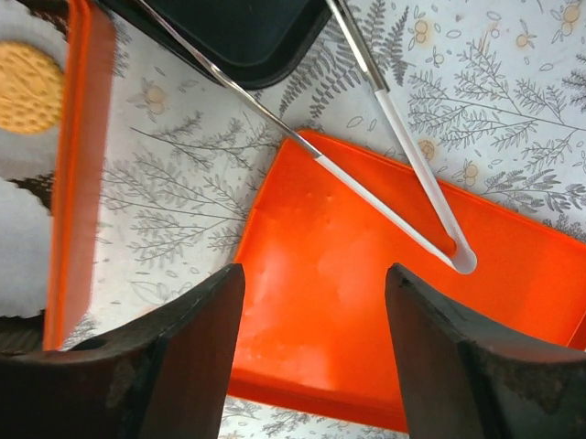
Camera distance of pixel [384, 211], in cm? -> 28.9 centimeters
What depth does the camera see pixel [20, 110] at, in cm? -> 22.3 centimeters
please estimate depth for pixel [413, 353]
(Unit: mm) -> 106 millimeters
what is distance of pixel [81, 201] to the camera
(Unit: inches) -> 8.8 inches
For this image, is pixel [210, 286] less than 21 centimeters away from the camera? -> yep
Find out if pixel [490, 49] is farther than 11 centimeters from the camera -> yep
